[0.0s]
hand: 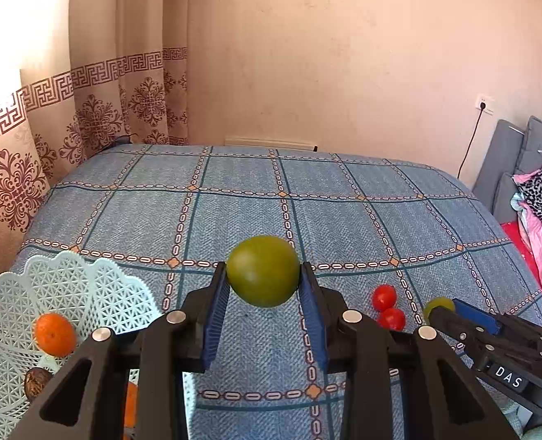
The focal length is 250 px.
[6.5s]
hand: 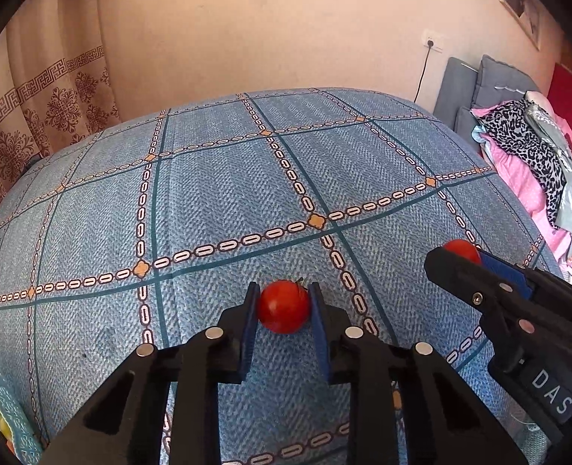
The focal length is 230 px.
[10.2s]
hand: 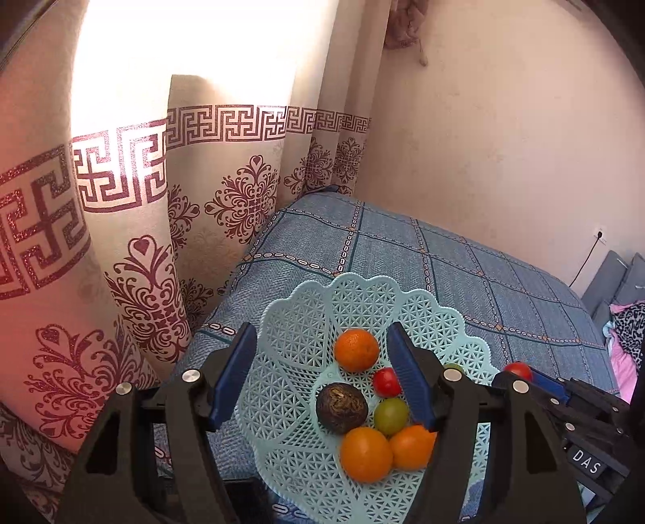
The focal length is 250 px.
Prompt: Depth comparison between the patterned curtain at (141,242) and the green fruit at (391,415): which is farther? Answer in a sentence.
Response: That's the green fruit.

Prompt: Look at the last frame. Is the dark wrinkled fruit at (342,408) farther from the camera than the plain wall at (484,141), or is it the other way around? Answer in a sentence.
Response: The plain wall is further away.

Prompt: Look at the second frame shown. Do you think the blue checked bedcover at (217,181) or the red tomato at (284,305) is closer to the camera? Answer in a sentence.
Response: It's the red tomato.

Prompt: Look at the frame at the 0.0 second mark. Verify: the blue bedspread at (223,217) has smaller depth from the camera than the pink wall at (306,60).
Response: Yes.

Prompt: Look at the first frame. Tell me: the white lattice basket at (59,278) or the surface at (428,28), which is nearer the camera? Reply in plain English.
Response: The white lattice basket at (59,278), by the look of it.

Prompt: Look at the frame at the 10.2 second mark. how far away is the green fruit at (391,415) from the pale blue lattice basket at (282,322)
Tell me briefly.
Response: Estimated: 11.1 centimeters.

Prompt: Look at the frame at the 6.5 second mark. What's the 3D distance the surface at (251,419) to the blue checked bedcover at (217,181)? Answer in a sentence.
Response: They're about 16.8 centimeters apart.

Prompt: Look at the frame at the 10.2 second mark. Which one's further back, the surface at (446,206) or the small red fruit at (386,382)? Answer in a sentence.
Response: I'd go with the surface at (446,206).

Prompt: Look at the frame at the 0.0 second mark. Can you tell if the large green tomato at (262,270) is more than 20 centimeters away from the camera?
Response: No.

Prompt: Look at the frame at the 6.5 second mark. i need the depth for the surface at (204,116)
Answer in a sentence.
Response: It's about 26.3 centimeters away.

